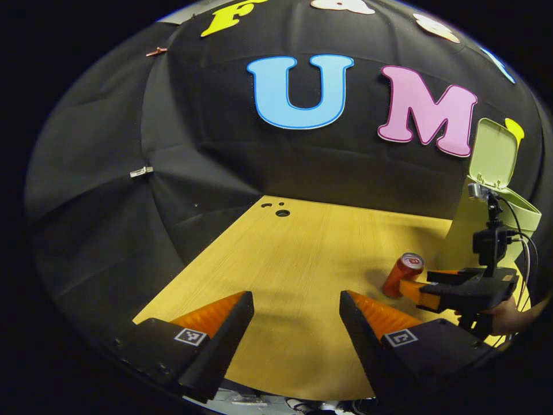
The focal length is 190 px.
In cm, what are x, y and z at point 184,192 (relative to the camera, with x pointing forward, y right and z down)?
(72.9, -40.3, -7.4)

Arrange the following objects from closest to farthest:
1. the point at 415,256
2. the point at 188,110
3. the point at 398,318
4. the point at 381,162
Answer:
the point at 398,318 < the point at 415,256 < the point at 381,162 < the point at 188,110

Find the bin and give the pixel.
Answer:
[506,217]

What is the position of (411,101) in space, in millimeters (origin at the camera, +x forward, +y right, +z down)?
(348, 386, -369)

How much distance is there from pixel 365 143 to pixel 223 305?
1.907ft

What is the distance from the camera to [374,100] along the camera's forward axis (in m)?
0.400

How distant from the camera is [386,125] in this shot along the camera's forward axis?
0.431 m

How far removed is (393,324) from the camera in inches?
3.03

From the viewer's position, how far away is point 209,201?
31.12 inches

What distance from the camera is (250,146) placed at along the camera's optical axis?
62.9cm

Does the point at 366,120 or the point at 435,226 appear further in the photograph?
the point at 435,226

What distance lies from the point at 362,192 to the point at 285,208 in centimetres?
30.1

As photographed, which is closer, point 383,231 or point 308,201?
point 383,231

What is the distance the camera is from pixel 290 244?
1.698 feet

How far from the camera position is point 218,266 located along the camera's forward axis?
0.438m

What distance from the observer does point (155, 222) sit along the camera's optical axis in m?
0.660

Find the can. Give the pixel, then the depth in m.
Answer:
[402, 274], 0.273 m

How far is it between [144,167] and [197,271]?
0.500 metres

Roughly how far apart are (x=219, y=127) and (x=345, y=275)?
0.682 metres
